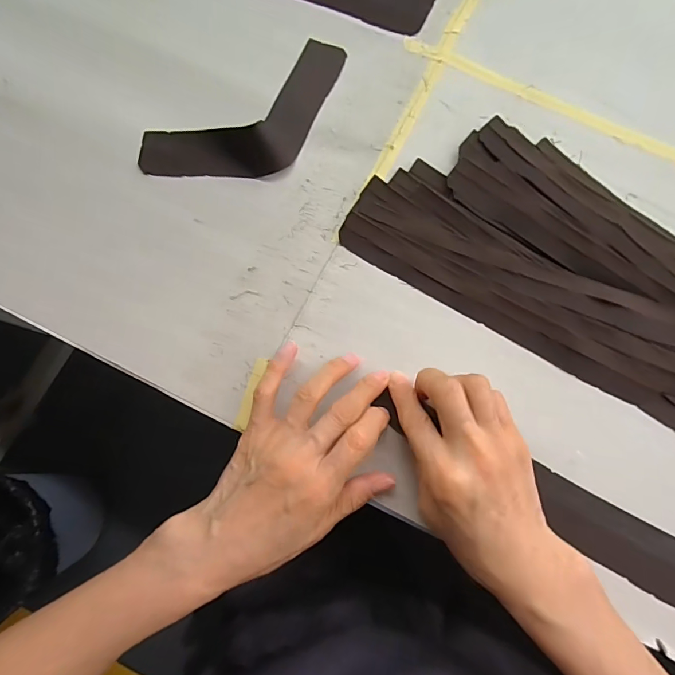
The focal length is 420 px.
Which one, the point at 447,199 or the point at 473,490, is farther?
the point at 447,199

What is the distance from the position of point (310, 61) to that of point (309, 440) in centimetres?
33.9

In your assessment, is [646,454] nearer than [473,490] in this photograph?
No

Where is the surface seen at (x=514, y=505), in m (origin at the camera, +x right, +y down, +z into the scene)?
(0.101, 0.096, 0.239)

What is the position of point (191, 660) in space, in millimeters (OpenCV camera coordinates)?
(-141, 310, 400)

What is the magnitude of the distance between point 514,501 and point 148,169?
1.205ft

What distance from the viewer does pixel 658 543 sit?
0.930 ft

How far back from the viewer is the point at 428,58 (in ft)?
1.235

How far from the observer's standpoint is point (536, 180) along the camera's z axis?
33.8 cm

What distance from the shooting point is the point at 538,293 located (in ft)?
1.030

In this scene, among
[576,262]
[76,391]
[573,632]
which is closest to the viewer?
[573,632]

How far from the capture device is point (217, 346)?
0.312 meters

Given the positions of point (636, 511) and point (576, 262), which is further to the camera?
point (576, 262)

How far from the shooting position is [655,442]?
0.970 ft

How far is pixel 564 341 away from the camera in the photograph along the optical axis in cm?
30.6

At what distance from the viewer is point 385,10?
0.396 m

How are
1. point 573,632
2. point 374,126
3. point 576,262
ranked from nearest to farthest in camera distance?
point 573,632
point 576,262
point 374,126

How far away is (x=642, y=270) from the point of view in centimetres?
31.5

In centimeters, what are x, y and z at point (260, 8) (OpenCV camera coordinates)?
(-7.2, -30.9, 39.1)

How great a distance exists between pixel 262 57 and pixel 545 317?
0.334m

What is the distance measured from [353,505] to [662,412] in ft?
0.764

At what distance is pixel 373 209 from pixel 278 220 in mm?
78

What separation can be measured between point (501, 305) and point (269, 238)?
19.0cm
